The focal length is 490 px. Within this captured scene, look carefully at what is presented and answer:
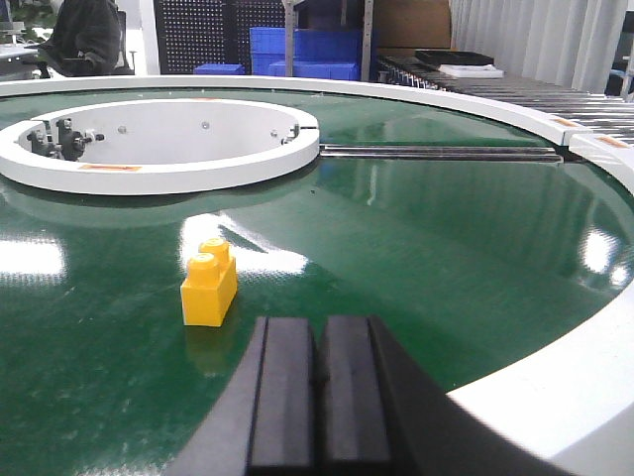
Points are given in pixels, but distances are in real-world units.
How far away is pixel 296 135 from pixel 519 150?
1.485 feet

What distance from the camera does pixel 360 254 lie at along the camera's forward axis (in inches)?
21.42

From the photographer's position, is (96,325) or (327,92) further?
(327,92)

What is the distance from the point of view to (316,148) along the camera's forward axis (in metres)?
0.890

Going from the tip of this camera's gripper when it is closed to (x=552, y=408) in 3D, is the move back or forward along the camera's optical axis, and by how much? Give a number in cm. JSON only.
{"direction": "forward", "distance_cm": 17.8}

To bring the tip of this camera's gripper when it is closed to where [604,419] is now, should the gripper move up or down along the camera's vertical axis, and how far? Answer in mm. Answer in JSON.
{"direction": "down", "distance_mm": 85}

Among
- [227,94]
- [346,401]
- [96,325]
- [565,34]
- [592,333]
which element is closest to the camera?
[346,401]

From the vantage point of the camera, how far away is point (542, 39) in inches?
100.20

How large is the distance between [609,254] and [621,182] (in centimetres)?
28.1

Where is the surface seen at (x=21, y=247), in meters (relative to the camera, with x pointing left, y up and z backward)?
(0.325, -0.027, -0.547)

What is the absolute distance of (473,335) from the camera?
0.409 m

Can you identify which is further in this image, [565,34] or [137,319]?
[565,34]

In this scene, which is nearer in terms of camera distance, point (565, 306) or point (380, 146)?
point (565, 306)

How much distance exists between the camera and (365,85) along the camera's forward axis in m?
1.626

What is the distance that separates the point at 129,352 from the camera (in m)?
0.382

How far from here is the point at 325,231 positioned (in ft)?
1.966

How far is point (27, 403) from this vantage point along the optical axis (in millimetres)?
331

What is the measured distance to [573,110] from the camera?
1.656m

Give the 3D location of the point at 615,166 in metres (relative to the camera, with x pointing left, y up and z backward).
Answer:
(-0.485, 0.092, -0.800)

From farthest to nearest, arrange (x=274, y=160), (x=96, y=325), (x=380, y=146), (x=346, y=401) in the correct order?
(x=380, y=146), (x=274, y=160), (x=96, y=325), (x=346, y=401)

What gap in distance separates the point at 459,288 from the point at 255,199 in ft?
1.080

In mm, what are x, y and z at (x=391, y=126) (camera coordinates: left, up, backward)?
(-187, 236, -1201)

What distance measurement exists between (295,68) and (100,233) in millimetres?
2161

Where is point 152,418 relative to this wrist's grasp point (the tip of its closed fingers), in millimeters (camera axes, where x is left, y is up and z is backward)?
(106, -97, -200)

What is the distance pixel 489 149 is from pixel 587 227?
40.8 centimetres

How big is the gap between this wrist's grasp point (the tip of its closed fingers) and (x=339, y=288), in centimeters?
35.8
